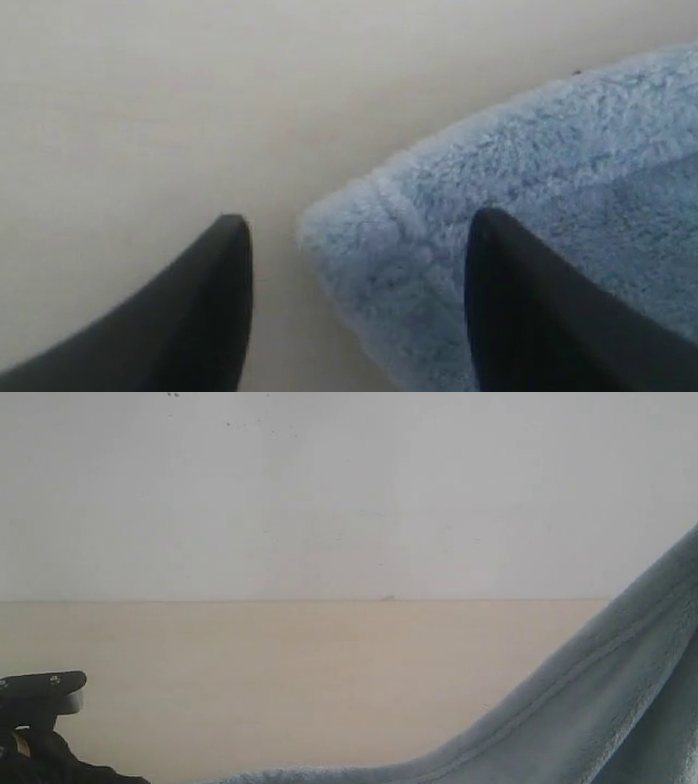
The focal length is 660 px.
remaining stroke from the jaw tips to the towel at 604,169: 0.8in.
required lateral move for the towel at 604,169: Right.
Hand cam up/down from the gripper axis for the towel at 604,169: Up.
